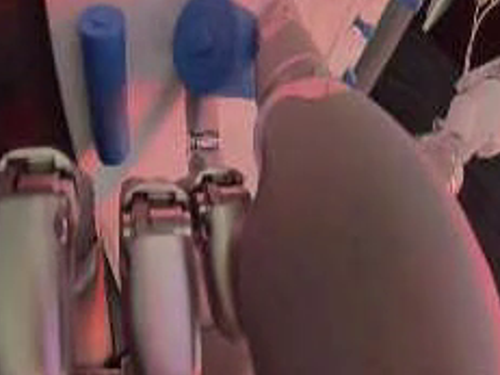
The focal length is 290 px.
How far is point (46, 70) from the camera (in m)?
0.079
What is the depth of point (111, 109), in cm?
8.6
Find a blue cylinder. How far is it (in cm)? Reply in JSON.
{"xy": [102, 79], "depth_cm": 7.7}
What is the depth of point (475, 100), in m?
0.357
